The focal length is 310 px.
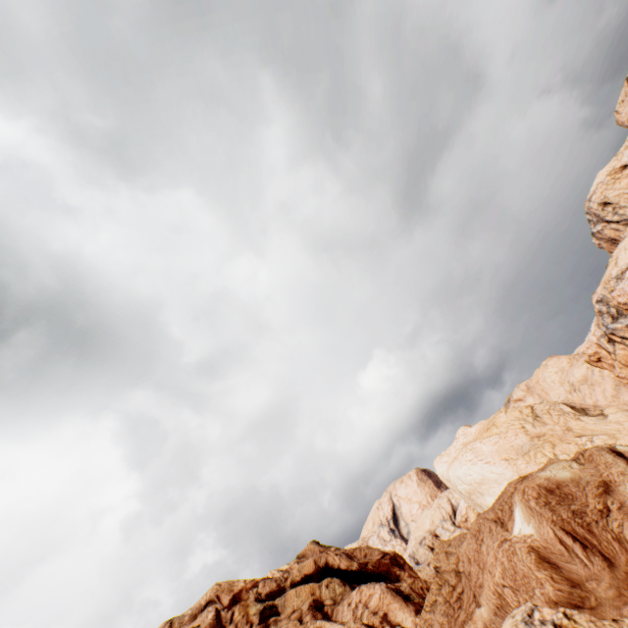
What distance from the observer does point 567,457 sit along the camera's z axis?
1024 inches

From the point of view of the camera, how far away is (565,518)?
1769 cm

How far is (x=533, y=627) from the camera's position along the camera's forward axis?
15023 mm

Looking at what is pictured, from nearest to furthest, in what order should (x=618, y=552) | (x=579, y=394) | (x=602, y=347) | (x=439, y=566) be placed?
1. (x=618, y=552)
2. (x=439, y=566)
3. (x=602, y=347)
4. (x=579, y=394)

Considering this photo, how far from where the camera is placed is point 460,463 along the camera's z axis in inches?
1272

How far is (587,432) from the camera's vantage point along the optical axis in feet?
85.5

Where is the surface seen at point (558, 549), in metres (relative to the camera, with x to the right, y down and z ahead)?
(13.22, 12.74, 16.95)

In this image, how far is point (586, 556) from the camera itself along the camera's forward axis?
16312 millimetres

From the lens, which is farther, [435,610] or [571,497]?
[435,610]

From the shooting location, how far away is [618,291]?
135 feet

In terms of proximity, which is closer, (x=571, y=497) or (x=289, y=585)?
(x=571, y=497)

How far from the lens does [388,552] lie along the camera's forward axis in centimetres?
3809

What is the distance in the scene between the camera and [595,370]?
5466 centimetres

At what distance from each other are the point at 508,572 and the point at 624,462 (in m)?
9.79

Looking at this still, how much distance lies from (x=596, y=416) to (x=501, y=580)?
17473 millimetres

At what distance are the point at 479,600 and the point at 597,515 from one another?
27.5 feet

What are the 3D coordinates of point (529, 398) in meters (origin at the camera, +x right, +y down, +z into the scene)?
(54.83, 21.61, 79.94)

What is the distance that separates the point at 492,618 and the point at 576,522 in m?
7.18

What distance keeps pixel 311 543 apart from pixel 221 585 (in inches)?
644

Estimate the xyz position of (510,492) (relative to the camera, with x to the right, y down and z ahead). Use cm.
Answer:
(1363, 1234, 2175)

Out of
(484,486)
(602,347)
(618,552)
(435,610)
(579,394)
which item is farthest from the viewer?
(579,394)

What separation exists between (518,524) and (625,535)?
4.78 meters

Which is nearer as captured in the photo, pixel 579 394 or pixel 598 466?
pixel 598 466
